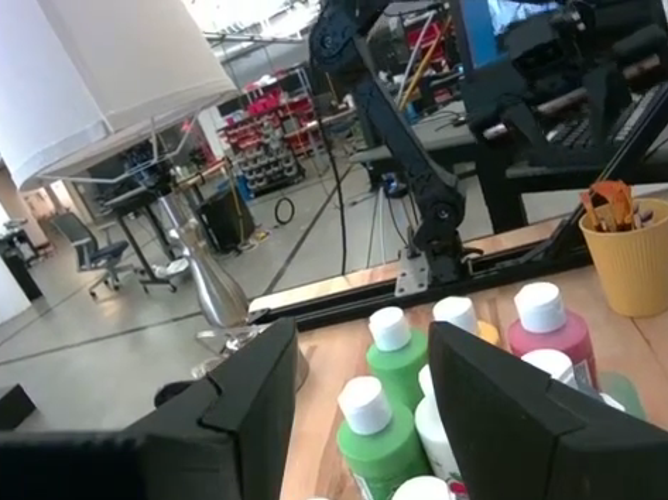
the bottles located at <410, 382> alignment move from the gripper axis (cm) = right: 5; down: 14
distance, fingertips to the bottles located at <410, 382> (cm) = 24
